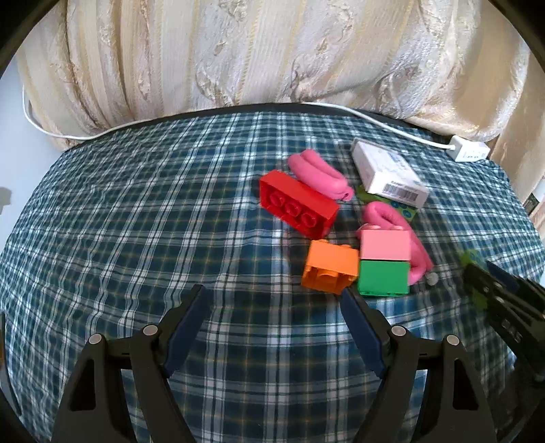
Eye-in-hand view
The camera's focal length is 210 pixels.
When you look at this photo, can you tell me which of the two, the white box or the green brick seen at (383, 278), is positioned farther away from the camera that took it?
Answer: the white box
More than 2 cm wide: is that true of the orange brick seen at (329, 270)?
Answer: yes
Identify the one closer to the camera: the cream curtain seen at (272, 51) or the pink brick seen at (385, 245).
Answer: the pink brick
